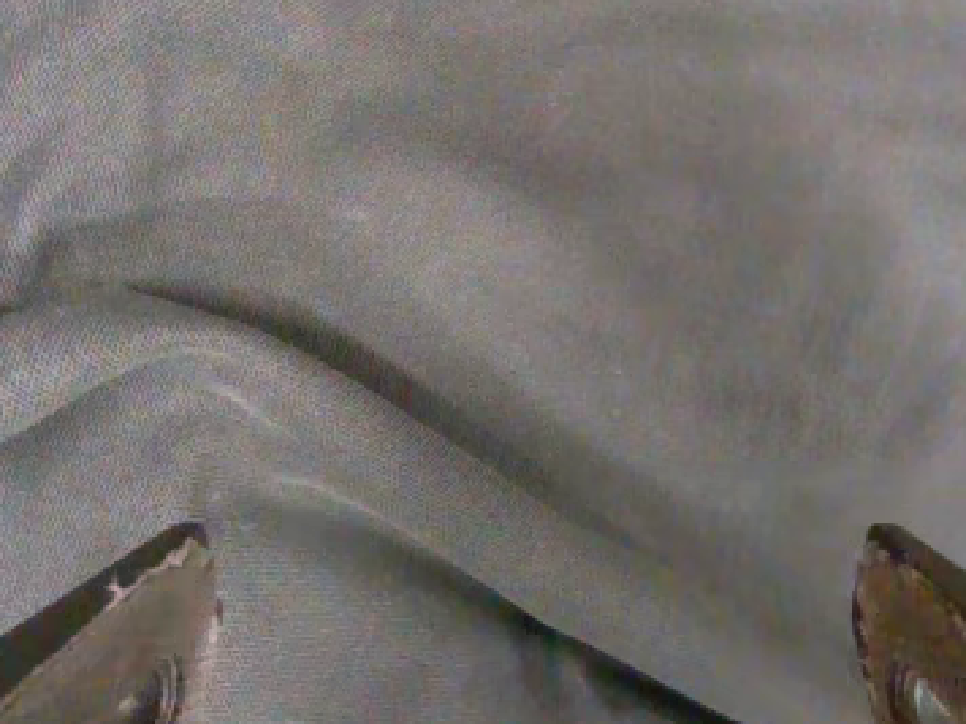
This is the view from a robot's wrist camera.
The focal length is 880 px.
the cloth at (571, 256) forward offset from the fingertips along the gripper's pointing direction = 4.2 inches
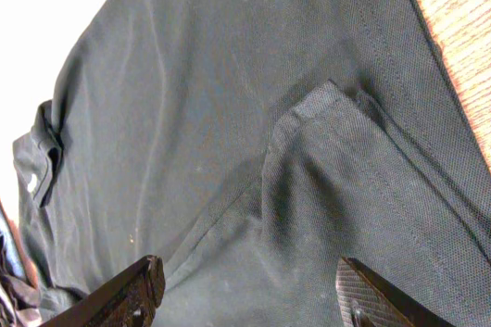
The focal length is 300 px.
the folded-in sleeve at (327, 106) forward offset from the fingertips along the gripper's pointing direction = 3.3 inches
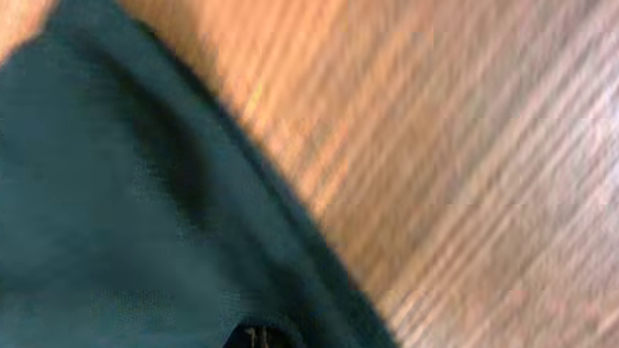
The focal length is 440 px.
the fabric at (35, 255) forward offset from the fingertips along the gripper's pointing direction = 1.2 inches
